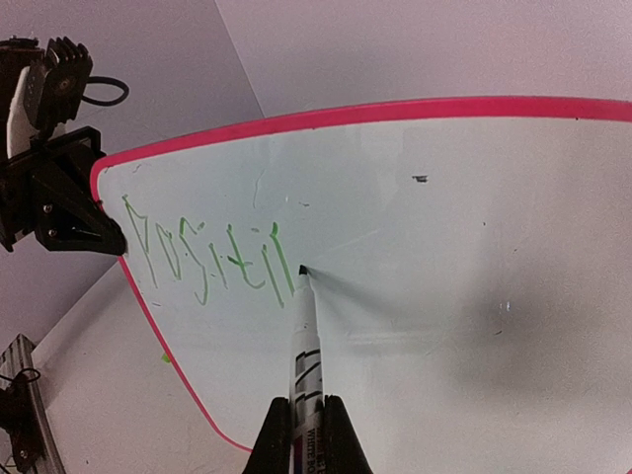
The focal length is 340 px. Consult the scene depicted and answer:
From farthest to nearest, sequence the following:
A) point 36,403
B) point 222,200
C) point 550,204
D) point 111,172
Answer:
point 36,403
point 111,172
point 222,200
point 550,204

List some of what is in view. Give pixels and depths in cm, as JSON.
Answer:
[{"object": "marker", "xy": [304, 346], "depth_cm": 10.8}]

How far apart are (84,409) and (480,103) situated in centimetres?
56.0

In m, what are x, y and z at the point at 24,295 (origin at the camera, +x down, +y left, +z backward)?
(0.114, 0.557, -0.501)

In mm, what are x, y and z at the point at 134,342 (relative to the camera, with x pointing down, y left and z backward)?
(157, 260, -451)

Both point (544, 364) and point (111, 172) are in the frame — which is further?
point (111, 172)

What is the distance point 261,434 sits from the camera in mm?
72

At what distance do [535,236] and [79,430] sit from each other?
0.55 metres

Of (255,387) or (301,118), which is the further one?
(255,387)

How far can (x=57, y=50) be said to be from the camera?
0.449 feet

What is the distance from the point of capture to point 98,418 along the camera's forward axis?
14.40 inches

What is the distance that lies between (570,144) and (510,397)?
0.391 ft

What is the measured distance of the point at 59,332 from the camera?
0.52 metres

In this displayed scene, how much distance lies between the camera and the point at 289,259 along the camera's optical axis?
14.3 cm

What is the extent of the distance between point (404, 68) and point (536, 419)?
51.9 cm

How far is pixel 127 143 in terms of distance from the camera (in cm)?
60.2

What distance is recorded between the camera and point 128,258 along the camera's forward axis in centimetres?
20.0

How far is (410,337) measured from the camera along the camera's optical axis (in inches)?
5.42
